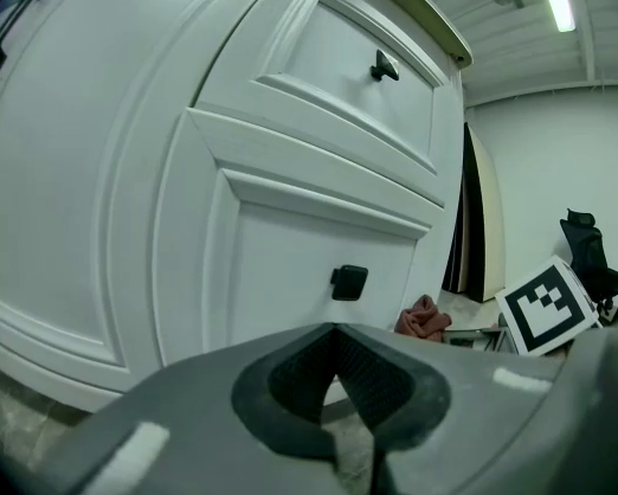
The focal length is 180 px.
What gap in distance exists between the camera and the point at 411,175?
16.6 cm

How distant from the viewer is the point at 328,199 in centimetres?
13.1

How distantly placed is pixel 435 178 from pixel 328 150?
157mm

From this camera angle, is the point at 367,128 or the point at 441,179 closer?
the point at 367,128

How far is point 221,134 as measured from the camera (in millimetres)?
94

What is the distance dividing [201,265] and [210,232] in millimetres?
22

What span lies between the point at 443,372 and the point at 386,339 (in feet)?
0.120

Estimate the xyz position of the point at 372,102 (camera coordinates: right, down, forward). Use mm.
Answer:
(60, -144, 137)

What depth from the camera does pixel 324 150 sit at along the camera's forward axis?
12.1 cm

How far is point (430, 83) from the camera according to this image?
0.514ft

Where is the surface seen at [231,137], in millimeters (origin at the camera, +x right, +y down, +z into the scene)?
(-50, -67, 96)

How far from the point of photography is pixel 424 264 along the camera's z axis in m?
0.205

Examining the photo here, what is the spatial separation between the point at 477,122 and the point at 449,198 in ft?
10.021

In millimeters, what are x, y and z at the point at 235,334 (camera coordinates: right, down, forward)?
(-58, 67, 129)

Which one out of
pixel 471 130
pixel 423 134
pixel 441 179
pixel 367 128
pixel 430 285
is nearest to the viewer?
pixel 367 128

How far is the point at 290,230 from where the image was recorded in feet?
0.428

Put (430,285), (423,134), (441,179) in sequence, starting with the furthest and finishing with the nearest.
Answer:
(430,285) → (441,179) → (423,134)

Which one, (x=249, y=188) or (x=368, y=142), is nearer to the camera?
(x=249, y=188)

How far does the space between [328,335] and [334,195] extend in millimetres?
98

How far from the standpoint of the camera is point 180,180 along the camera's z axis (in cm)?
9.2

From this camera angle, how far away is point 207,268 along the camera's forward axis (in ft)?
0.356

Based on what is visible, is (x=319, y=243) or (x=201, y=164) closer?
(x=201, y=164)

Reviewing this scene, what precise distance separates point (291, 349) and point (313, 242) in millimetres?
81
